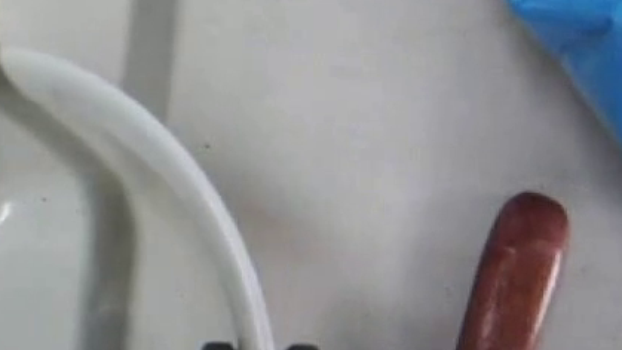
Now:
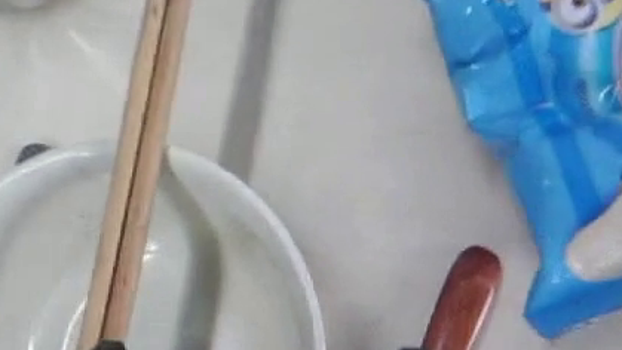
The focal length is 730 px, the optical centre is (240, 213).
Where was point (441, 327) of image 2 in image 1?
[485, 317]
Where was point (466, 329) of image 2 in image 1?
[523, 320]
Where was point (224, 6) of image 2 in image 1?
out of view
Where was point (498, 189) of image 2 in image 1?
[554, 102]
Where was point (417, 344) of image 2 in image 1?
[449, 340]
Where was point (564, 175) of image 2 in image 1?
out of view
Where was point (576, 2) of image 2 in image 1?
out of view
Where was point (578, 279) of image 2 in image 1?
out of view
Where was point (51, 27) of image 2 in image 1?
out of view
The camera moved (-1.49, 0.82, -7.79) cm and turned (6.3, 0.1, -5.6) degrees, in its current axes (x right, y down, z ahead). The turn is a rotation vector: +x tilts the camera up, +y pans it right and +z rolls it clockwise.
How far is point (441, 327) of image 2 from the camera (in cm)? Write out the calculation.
Match in image 1: (485, 317)
Lens distortion: small
Without the rotation = (485, 317) rotated by (-6.3, -0.1, 5.6) degrees = (474, 425)
Shift in y = 425 - 327 = 98 px
Pixels from centre = 425 - 213 = 212 px
Depth = (focal length * move down - pixels from centre * move ahead) / shift = (730 * 0.82 - 212 * (-7.79)) / 98 = (598.6 - (-1651.48)) / 98 = 2250.08 / 98 = 23.0 cm
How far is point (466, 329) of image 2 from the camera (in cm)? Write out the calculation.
Match in image 1: (523, 320)
Lens distortion: small
Without the rotation = (523, 320) rotated by (-6.3, -0.1, 5.6) degrees = (512, 431)
Shift in y = 431 - 329 = 102 px
Pixels from centre = 431 - 213 = 218 px
Depth = (focal length * move down - pixels from centre * move ahead) / shift = (730 * 0.82 - 218 * (-7.79)) / 102 = (598.6 - (-1698.22)) / 102 = 2296.82 / 102 = 22.5 cm
